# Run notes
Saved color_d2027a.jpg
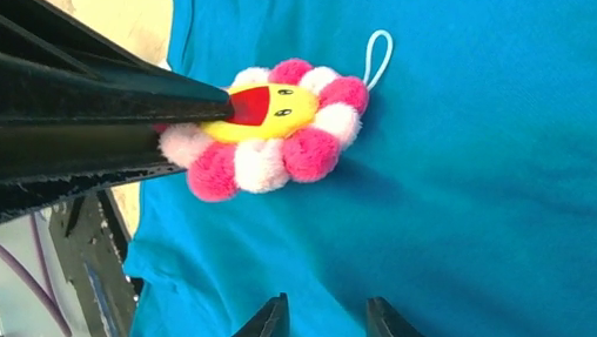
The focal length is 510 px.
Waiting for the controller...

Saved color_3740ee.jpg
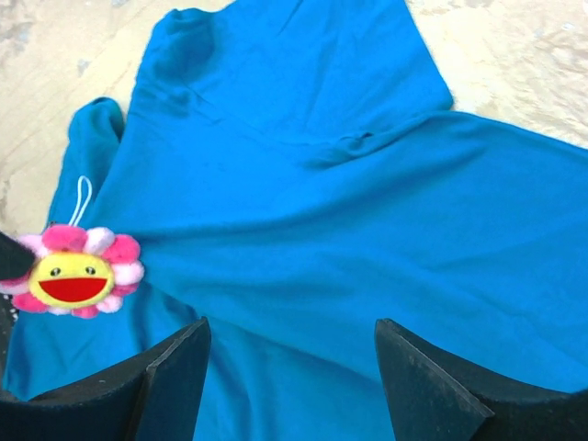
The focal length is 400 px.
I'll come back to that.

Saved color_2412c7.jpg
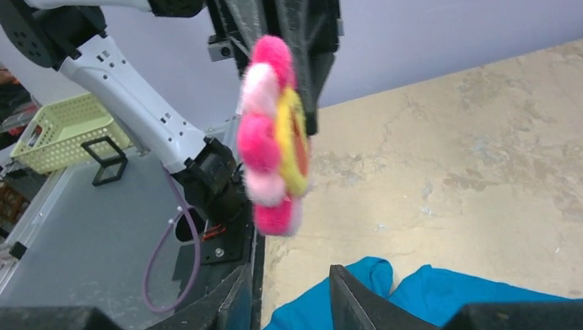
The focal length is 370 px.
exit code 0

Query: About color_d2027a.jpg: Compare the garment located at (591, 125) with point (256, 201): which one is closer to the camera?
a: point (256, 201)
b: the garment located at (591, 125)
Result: b: the garment located at (591, 125)
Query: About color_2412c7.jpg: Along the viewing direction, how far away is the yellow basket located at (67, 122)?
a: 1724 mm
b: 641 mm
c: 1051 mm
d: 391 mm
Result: c: 1051 mm
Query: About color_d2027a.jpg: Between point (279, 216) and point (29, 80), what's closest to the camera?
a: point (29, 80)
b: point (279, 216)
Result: a: point (29, 80)
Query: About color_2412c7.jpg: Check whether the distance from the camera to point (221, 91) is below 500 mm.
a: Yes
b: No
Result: b: No
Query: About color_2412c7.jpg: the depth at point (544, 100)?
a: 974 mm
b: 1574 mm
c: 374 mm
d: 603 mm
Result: d: 603 mm
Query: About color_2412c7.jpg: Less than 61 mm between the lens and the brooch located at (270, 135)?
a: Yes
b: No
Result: b: No
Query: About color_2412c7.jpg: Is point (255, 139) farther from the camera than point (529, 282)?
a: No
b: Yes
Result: a: No
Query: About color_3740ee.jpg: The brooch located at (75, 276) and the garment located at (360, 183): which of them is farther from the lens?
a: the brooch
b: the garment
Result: b: the garment
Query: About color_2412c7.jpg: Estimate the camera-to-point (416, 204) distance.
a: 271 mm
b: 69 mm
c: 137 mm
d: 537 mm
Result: d: 537 mm
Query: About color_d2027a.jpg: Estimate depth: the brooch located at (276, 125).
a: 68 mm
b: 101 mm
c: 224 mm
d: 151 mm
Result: d: 151 mm
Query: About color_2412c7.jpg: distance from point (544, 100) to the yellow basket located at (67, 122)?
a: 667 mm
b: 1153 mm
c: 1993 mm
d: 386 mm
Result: b: 1153 mm
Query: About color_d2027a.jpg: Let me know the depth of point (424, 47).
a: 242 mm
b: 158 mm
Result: b: 158 mm
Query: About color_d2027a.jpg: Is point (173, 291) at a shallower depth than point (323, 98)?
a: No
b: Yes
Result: a: No
